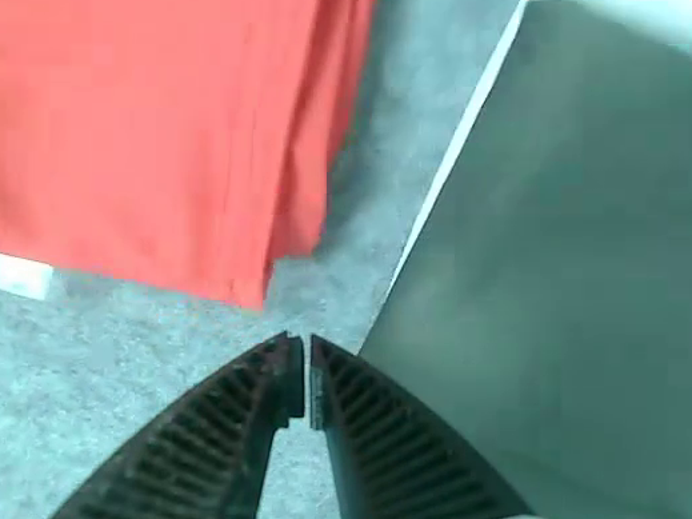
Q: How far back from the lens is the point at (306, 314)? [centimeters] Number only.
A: 22.3
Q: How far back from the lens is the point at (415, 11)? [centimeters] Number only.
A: 18.6
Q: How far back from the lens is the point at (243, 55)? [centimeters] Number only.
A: 18.5
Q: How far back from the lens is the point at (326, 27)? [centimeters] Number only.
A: 18.0
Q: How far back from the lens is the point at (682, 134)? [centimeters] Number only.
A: 17.2
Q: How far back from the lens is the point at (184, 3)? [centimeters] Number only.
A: 18.1
